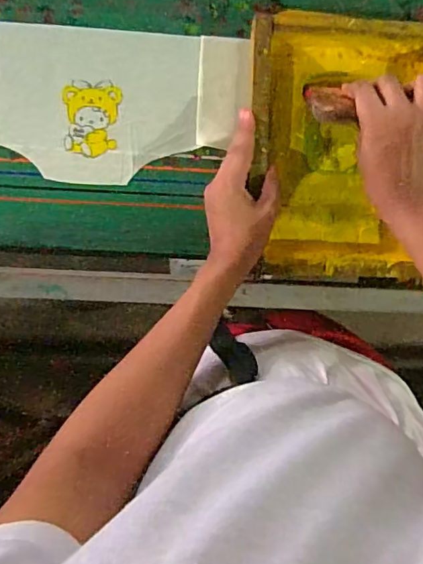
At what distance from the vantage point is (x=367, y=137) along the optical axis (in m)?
0.510

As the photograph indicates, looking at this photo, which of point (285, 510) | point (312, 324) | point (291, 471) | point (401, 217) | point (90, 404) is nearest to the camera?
point (285, 510)

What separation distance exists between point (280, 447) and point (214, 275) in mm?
220

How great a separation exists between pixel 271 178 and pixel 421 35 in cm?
23.8

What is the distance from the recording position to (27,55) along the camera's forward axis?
1.858ft

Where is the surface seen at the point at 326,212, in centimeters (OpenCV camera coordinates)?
(14.6, -8.9, 63.4)

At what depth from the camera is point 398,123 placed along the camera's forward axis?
1.603 feet

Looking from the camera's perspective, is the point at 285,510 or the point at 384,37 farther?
the point at 384,37

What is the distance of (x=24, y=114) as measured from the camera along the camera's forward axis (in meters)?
0.581

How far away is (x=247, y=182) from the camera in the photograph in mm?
565

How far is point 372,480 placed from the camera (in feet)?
1.136

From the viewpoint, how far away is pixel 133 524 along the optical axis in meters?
0.288

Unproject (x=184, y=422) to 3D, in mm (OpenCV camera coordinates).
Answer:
(-25, 129, 470)

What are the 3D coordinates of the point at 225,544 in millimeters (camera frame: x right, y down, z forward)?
(7, 135, 265)

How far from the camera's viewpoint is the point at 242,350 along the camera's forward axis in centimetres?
54.7

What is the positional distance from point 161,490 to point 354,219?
0.436m

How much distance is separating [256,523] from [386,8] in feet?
1.902

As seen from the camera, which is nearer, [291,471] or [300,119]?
[291,471]

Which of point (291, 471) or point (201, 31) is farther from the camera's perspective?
point (201, 31)

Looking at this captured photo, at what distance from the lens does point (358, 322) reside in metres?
0.747

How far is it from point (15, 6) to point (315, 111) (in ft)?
1.217

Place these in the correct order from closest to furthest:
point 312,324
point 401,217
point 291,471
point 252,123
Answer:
point 291,471 < point 401,217 < point 252,123 < point 312,324

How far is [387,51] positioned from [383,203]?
0.692ft
